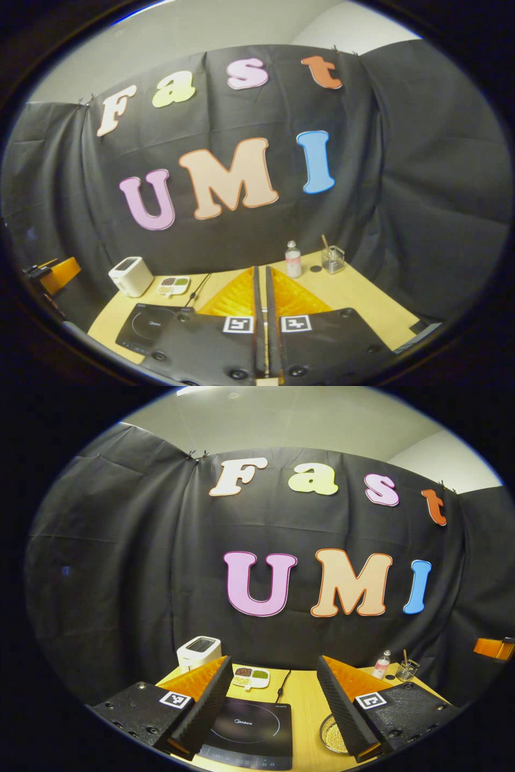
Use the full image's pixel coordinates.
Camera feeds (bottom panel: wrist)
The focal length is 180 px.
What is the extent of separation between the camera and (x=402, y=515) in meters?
0.519

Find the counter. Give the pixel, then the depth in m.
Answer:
(302,702), 0.434 m

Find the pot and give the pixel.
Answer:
[332,736]

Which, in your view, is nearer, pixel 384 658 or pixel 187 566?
pixel 384 658

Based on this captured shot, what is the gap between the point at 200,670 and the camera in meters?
0.111

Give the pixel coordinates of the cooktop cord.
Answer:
[281,689]

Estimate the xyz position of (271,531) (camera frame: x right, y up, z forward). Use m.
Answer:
(0.055, 0.222, 0.679)

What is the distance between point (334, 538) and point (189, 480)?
861 millimetres

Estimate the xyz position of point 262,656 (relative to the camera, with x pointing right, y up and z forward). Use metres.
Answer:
(0.013, -0.394, 0.698)

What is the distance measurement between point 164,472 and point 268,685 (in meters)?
1.250

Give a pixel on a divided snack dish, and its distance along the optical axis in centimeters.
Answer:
(249, 675), 60.3 centimeters

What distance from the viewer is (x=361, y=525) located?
58.8 cm

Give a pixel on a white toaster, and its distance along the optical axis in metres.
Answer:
(198, 652), 0.545 metres

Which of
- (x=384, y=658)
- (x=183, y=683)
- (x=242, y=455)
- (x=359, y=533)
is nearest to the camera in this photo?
(x=183, y=683)

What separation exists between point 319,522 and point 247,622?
56.4 cm

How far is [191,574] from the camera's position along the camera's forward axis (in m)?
0.757

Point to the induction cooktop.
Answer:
(249,732)

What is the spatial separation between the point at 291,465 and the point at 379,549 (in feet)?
1.987

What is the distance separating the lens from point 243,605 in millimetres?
712

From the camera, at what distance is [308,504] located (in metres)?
0.640

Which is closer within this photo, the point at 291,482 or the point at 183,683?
the point at 183,683

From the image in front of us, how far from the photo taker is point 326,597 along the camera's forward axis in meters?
0.628

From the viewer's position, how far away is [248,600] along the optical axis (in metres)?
0.707
